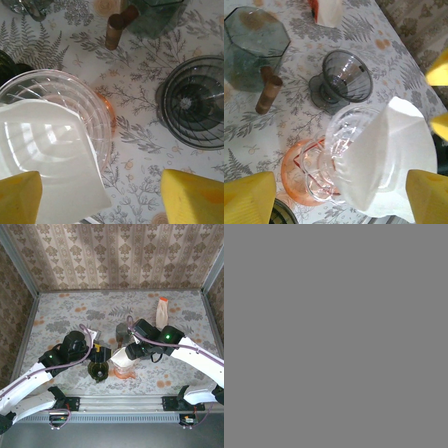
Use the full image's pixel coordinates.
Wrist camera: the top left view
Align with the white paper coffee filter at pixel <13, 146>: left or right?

In this image, the white paper coffee filter at pixel <13, 146> sits on the gripper's left.

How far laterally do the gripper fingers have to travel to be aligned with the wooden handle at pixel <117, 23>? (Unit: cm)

For the fingers to line up with the wooden handle at pixel <117, 23>, the hand should shift 2 cm to the right.

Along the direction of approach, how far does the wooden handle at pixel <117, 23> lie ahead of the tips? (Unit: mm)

Along where the gripper points, the separation between its tips and the wooden handle at pixel <117, 23> is 160 mm.

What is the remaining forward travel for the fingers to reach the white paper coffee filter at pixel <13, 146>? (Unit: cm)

The fingertips would draw level with the white paper coffee filter at pixel <13, 146> after a forward move of 7 cm.

